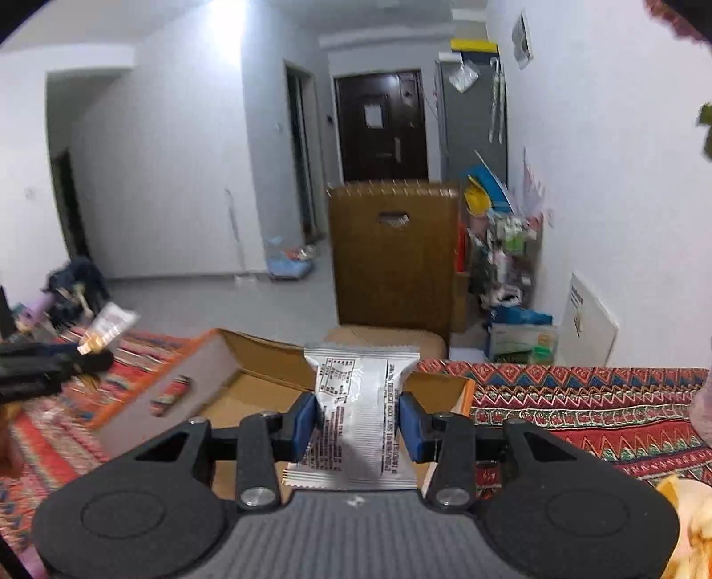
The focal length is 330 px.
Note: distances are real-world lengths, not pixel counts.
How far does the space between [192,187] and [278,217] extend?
0.856 meters

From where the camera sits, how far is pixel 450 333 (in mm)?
992

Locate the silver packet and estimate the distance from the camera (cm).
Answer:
(363, 414), 12.9 cm

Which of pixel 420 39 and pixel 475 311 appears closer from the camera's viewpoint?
pixel 475 311

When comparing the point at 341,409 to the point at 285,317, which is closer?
the point at 341,409

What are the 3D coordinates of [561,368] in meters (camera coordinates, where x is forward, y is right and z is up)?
(0.381, 0.273, -0.063)

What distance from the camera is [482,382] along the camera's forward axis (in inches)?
14.99

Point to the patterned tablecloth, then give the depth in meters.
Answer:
(578, 401), 0.325 meters

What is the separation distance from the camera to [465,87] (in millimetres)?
2003

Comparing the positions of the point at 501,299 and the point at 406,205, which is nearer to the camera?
the point at 406,205

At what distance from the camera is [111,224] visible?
9.491 feet

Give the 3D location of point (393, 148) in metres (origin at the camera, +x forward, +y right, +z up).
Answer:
(3.946, 0.464, 2.281)

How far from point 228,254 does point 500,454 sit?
2966 mm

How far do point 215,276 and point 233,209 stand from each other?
2.479 feet

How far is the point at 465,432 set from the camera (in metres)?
0.083

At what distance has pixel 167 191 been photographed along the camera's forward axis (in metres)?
2.535

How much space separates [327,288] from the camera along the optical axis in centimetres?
252.8

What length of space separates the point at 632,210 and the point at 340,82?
4260 millimetres

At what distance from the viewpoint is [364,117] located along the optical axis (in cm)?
379.8
